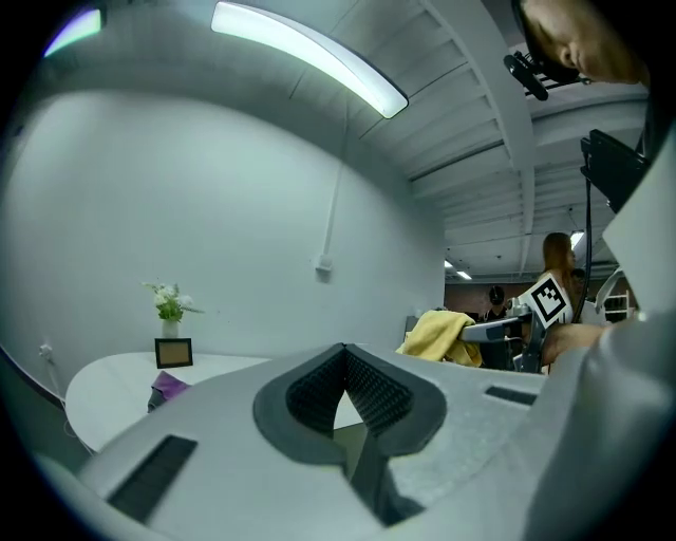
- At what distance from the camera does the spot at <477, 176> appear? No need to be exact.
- About 107 cm.
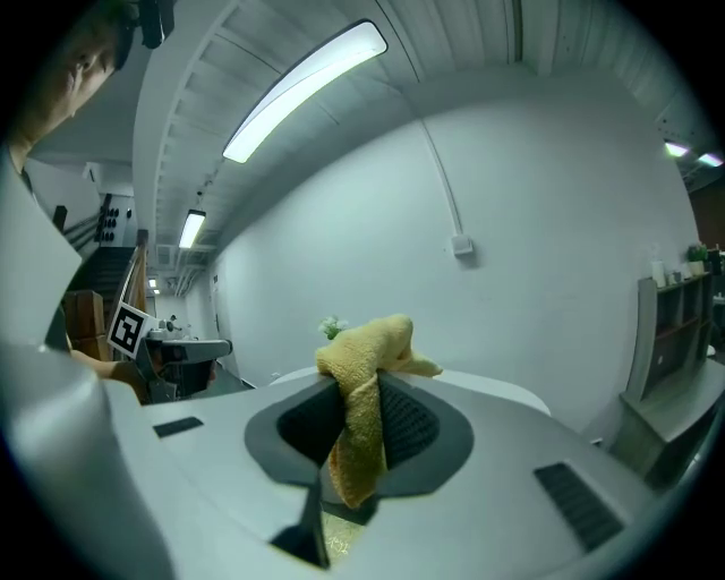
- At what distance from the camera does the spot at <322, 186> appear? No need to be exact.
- About 116 cm.
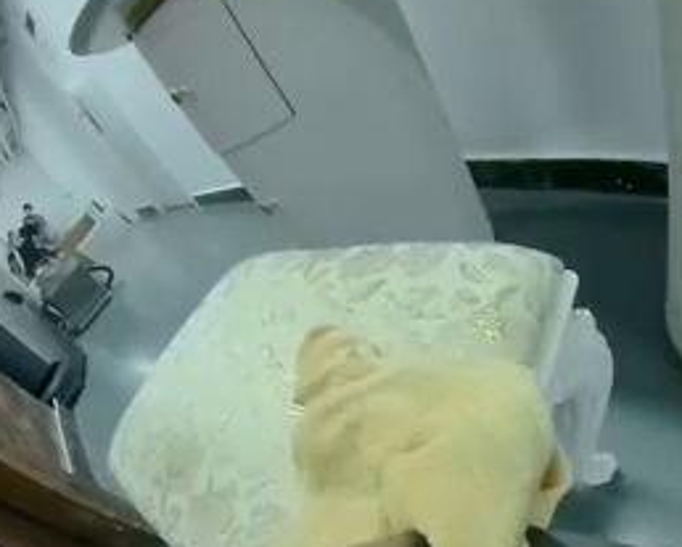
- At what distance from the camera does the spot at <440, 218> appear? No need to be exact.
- About 72 cm.
